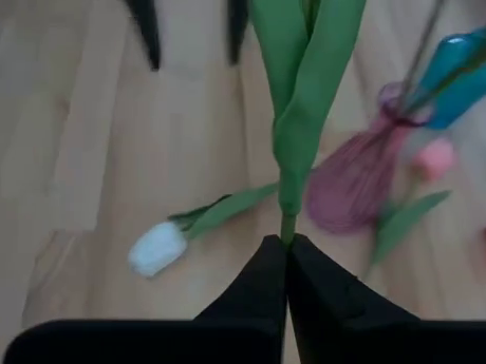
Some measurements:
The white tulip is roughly 32 mm across.
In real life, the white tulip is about 48 mm long.
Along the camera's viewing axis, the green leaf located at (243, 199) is 318 mm out.
